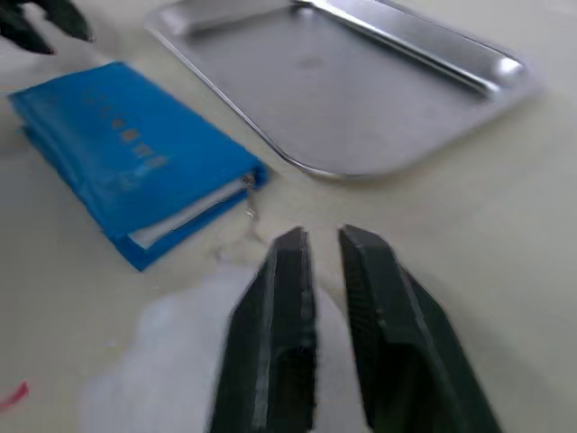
Between point (467, 136) and point (435, 232), the object deeper in the scene is point (467, 136).
The z-distance from the camera to point (387, 274) is seven centimetres.
In this image, the depth of point (345, 250) is roughly nine centimetres.
Between point (114, 145) and point (220, 87), the lens is nearest to point (114, 145).
